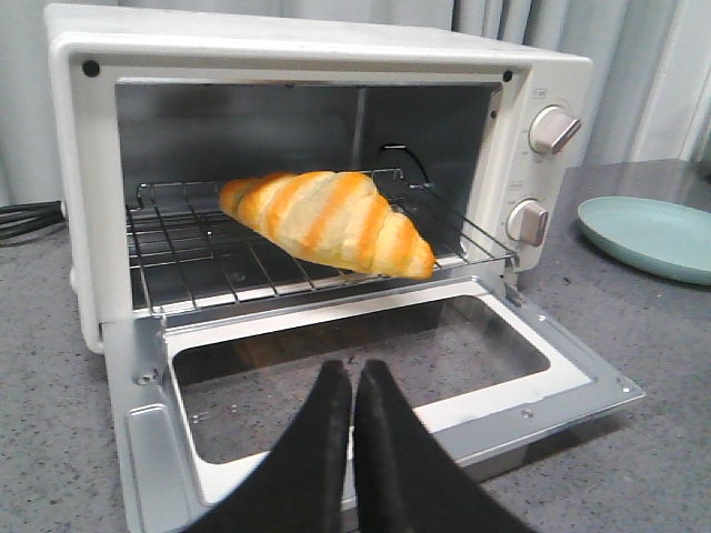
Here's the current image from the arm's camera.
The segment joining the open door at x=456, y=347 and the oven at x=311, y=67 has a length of 22 centimeters.
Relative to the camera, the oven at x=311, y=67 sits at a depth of 31 centimeters.
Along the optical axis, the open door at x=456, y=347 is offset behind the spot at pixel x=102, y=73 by 14 centimeters.
